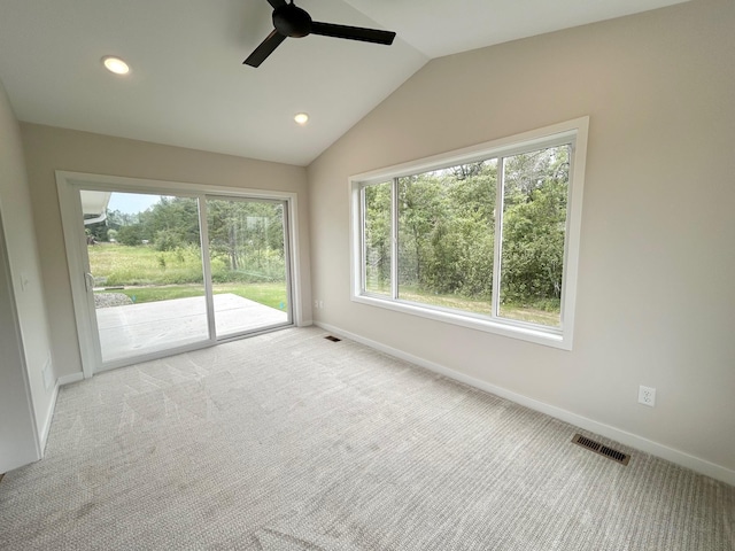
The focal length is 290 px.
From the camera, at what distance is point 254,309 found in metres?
4.33

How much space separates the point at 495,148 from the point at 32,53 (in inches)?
129

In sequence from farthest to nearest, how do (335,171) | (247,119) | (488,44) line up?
(335,171) > (247,119) > (488,44)

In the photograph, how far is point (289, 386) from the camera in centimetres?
269

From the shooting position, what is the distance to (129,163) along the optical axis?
2969 millimetres

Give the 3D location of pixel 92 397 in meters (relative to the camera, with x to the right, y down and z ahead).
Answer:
(-2.37, 1.05, 2.53)

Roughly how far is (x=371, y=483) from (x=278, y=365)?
71.3 inches

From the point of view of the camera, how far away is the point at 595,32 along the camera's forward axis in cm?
181

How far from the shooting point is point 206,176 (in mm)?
3467

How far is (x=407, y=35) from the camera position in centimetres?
224

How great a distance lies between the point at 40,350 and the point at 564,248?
4028 mm

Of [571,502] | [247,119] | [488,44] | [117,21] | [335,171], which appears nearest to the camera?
[571,502]

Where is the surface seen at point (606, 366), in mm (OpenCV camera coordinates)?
(1583, 604, 1943)

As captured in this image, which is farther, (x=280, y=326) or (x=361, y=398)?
(x=280, y=326)

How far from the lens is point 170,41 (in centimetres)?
206

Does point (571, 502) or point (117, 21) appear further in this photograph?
point (117, 21)

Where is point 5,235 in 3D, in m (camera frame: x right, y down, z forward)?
(-2.08, -0.23, 1.69)

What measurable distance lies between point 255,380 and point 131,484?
48.1 inches

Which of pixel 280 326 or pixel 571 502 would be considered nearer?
pixel 571 502

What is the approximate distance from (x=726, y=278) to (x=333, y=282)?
11.5ft

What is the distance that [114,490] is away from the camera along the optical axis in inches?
62.1

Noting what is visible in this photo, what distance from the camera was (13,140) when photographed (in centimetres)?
219

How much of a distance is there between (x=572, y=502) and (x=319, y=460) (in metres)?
1.36
